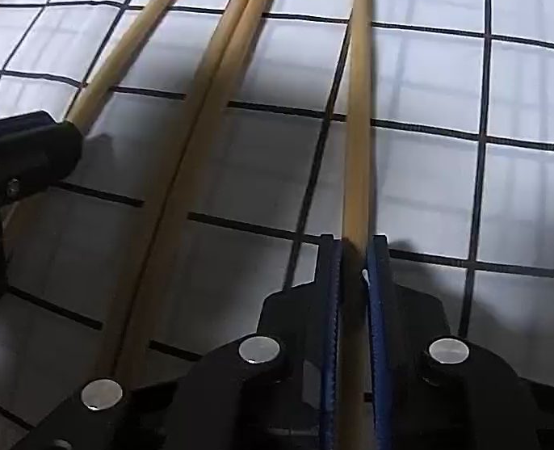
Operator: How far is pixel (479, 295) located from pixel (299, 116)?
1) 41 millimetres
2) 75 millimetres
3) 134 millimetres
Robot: 2
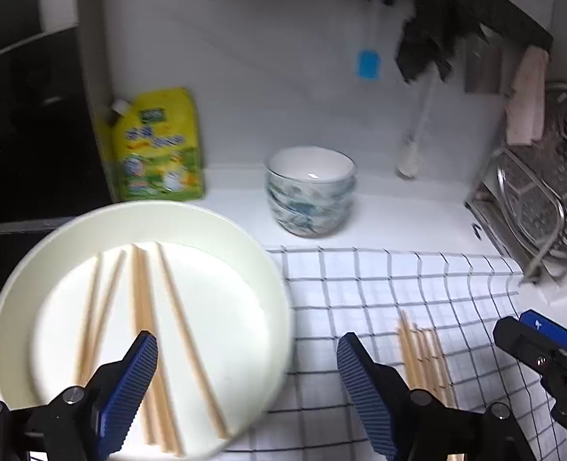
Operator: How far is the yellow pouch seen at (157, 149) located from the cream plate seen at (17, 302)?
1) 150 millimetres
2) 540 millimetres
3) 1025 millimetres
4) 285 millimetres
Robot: 4
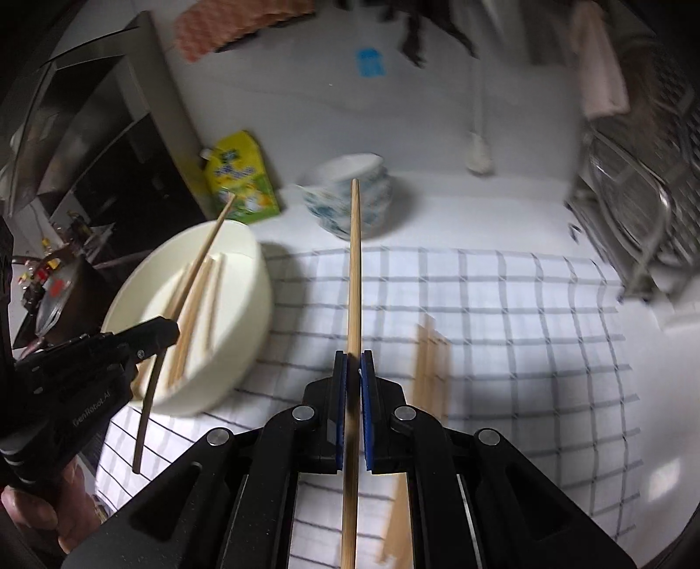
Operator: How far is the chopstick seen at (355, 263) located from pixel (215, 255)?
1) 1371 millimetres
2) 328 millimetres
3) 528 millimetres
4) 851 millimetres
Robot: 2
